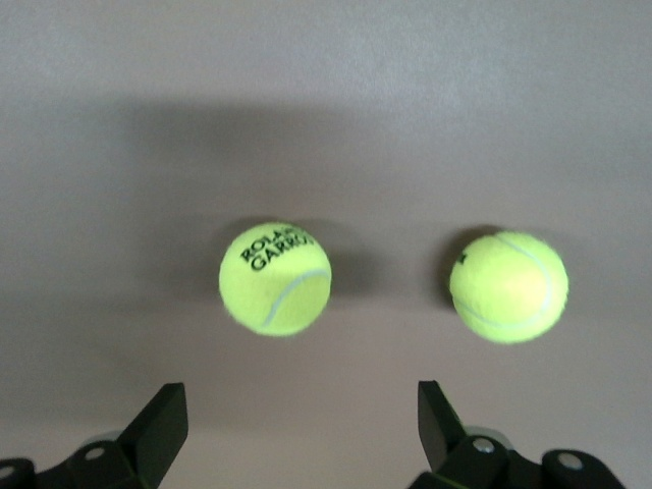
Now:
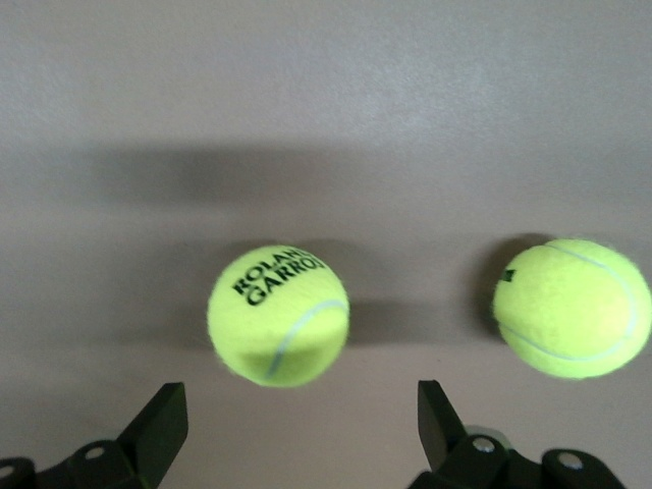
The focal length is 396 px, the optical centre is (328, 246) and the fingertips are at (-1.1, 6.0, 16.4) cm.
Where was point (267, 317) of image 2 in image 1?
[266, 280]
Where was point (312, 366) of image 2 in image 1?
[299, 321]
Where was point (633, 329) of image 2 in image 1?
[547, 306]
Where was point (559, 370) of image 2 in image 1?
[492, 335]
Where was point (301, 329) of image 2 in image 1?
[292, 291]
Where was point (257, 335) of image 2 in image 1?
[257, 294]
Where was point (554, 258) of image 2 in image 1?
[496, 247]
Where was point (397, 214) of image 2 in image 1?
[378, 200]
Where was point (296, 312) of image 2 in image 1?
[289, 278]
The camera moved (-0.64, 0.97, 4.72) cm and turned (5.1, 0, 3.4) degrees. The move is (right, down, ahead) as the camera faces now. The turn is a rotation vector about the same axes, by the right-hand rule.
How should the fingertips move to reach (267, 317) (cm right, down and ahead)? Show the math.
In image 1: (266, 280)
Lens distortion: small
Corrected for the turn = (266, 280) rotated by (-5.1, 0, -3.4) degrees = (268, 320)
Parallax in y = 320 - 317 = 3 px, too small to triangulate
Estimated depth ~ 16.6 cm
Right of the camera = (x - centre x) * depth / focal length = (267 - 328) * 16.6 / 396 = -2.6 cm
Down from the camera = (y - centre y) * depth / focal length = (317 - 246) * 16.6 / 396 = 3.0 cm
Offset = (right, down, depth) - fingertips = (-2.6, 3.0, 16.6) - (-1.1, 6.0, 16.4) = (-1.5, -3.0, 0.2) cm
Between the fingers? no
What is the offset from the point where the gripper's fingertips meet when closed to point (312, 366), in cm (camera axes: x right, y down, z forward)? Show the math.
In image 1: (299, 321)
Lens distortion: small
Corrected for the turn = (299, 321) rotated by (-5.1, 0, -3.4) degrees = (304, 360)
Parallax in x = 304 - 312 = -8 px, too small to triangulate
Estimated depth ~ 17.6 cm
Right of the camera = (x - centre x) * depth / focal length = (312 - 328) * 17.6 / 396 = -0.7 cm
Down from the camera = (y - centre y) * depth / focal length = (366 - 246) * 17.6 / 396 = 5.3 cm
Offset = (right, down, depth) - fingertips = (-0.7, 5.3, 17.6) - (-1.1, 6.0, 16.4) = (0.4, -0.7, 1.2) cm
Between the fingers? maybe
